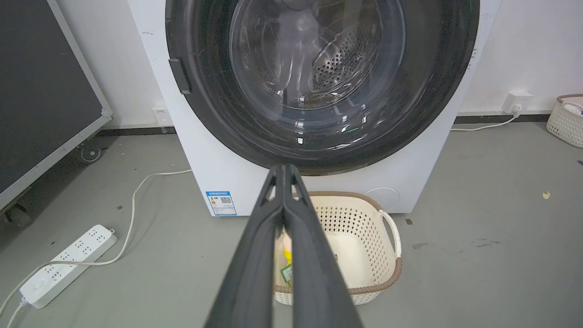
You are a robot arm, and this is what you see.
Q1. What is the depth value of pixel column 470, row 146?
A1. About 927 mm

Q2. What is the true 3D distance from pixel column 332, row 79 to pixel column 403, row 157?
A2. About 253 mm

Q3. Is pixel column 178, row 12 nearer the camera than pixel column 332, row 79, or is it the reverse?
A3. Pixel column 178, row 12

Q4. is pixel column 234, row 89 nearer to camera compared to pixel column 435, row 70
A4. No

